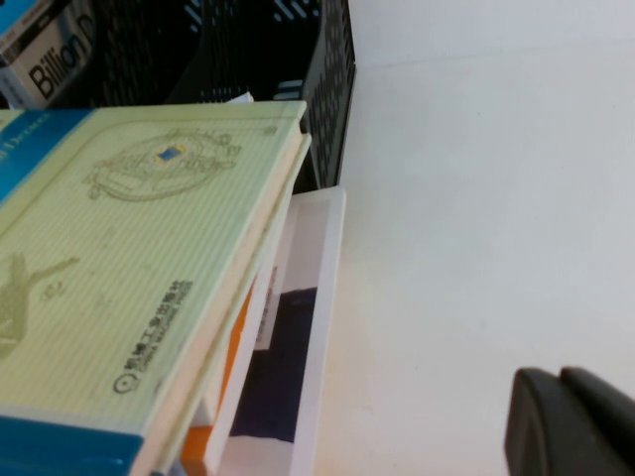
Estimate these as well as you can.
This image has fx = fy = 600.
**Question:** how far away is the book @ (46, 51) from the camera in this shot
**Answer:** 0.445 m

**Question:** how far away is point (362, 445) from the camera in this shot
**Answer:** 0.280 m

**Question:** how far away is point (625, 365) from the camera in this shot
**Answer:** 0.289 m

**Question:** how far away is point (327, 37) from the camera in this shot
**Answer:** 0.419 m

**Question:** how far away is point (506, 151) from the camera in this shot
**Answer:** 0.432 m

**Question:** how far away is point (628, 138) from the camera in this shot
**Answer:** 0.420 m

